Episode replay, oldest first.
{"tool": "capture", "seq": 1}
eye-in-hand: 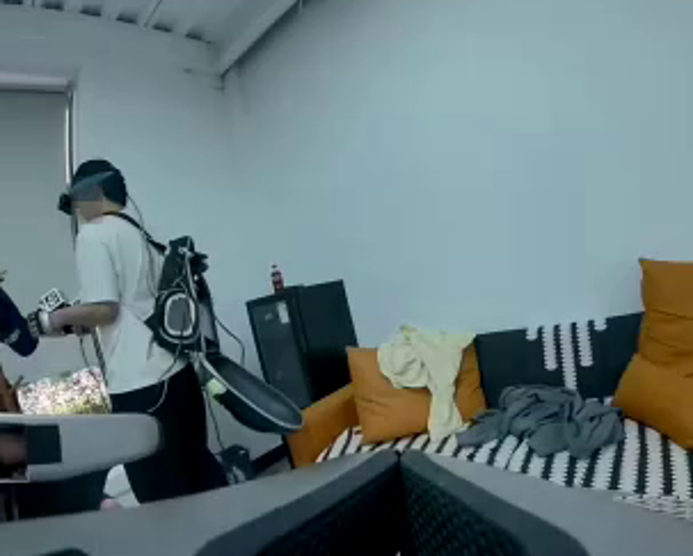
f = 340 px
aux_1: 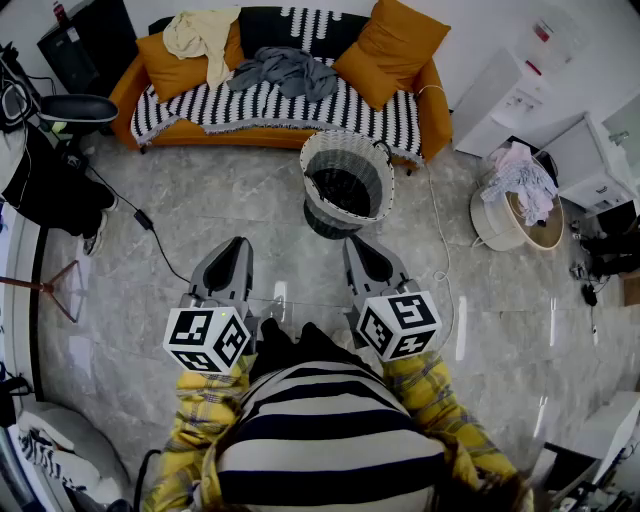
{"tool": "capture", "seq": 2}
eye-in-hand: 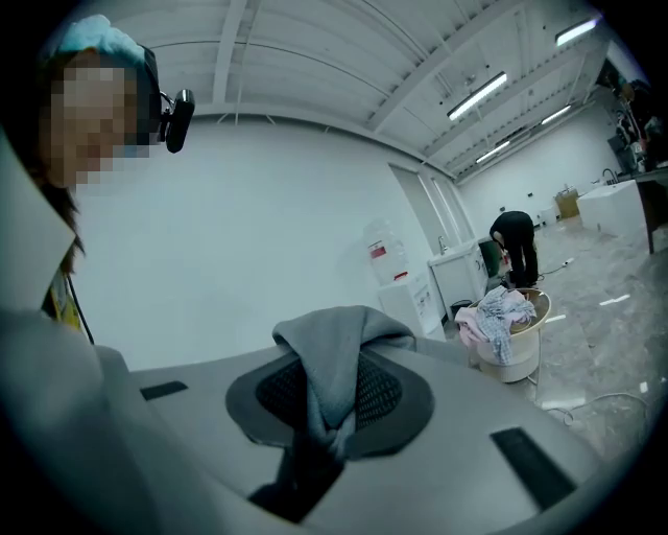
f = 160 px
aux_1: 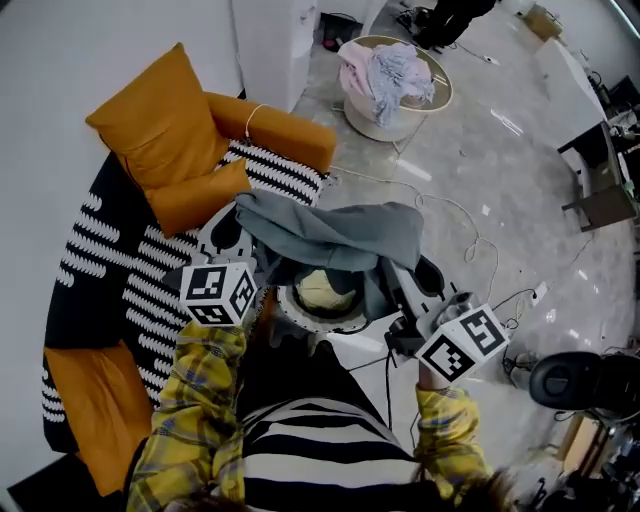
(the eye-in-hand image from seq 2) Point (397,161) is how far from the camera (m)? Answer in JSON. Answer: {"estimate_m": 2.32}
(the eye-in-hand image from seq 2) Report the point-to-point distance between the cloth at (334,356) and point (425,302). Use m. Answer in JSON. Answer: {"estimate_m": 1.13}
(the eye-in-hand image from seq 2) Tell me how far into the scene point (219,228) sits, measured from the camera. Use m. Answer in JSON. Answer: {"estimate_m": 0.80}
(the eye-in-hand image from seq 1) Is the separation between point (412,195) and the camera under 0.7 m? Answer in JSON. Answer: {"estimate": false}
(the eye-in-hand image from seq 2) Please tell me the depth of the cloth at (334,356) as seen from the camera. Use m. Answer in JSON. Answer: {"estimate_m": 0.08}
